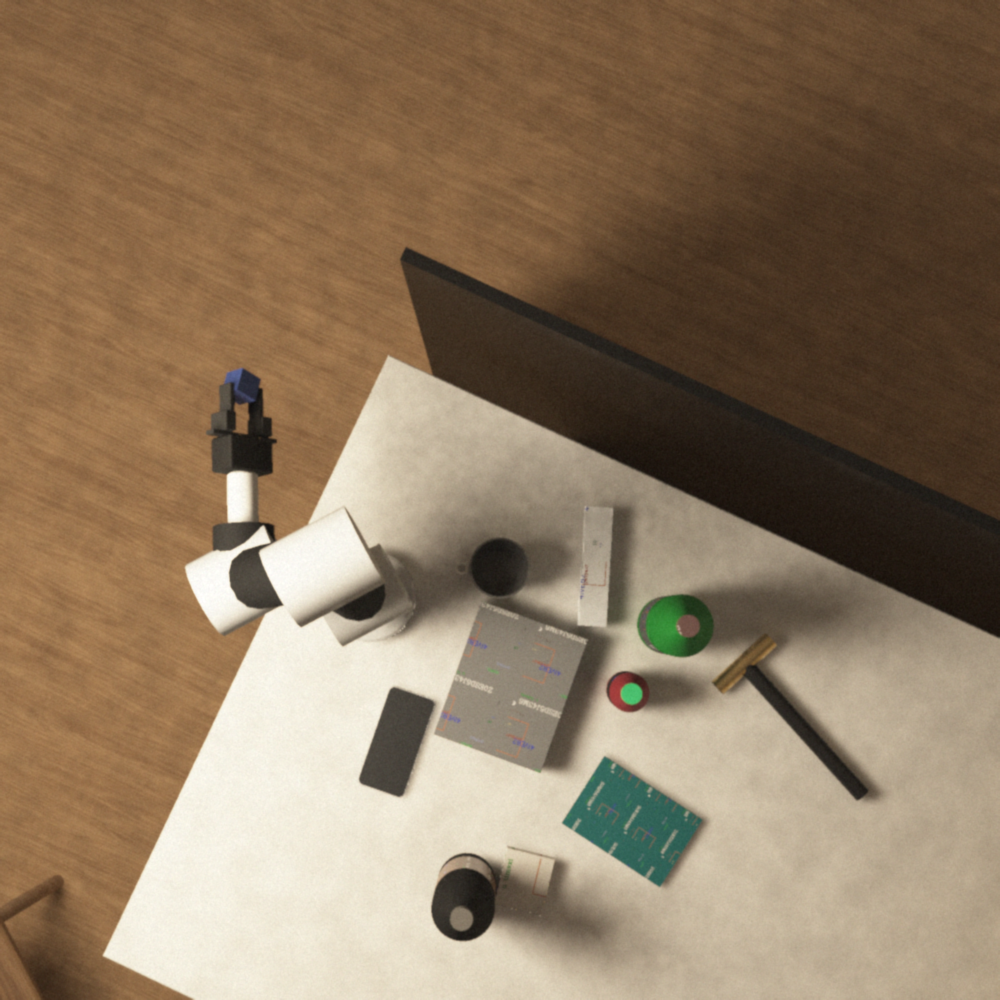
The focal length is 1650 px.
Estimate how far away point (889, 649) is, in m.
2.523
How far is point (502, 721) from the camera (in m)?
2.461
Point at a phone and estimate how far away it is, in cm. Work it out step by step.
Pixel: (396, 741)
Endpoints: (379, 791), (413, 692)
Size in pixels = √((413 - 379)² + (791 - 692)²) = 105 px
Real size ≈ 15.8 cm
Distance from the camera = focal length × real size / size in pixels = 1650 × 15.8 / 105 = 248.3 cm
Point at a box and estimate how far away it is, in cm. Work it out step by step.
Pixel: (524, 880)
Endpoints: (517, 909), (531, 852)
Size in pixels = √((531 - 517)² + (909 - 852)²) = 59 px
Real size ≈ 8.7 cm
Distance from the camera = focal length × real size / size in pixels = 1650 × 8.7 / 59 = 243.3 cm
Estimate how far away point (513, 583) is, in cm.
252.0
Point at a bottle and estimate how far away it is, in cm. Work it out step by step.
Pixel: (464, 897)
Endpoints: (433, 895), (494, 898)
Size in pixels = √((494 - 433)² + (898 - 895)²) = 61 px
Real size ≈ 8.3 cm
Distance from the camera = focal length × real size / size in pixels = 1650 × 8.3 / 61 = 224.5 cm
